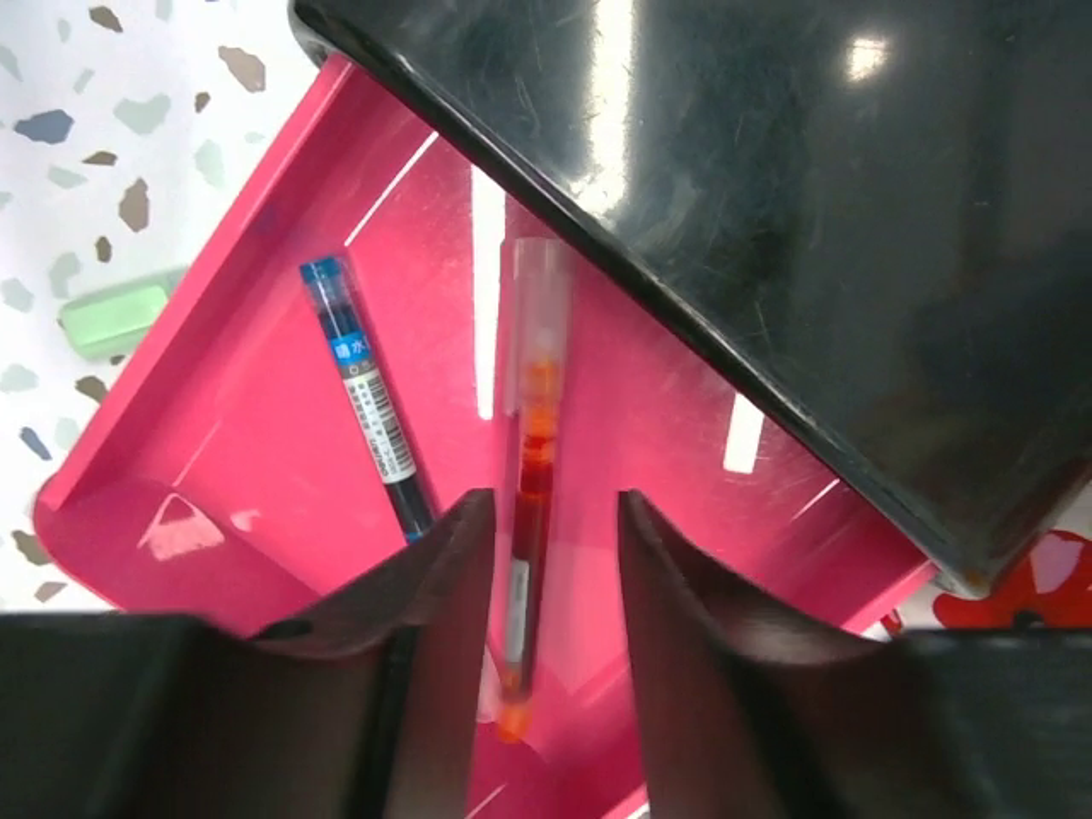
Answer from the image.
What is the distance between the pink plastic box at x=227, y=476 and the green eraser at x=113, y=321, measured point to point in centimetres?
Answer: 12.4 centimeters.
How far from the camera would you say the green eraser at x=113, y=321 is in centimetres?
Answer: 26.3 centimeters.
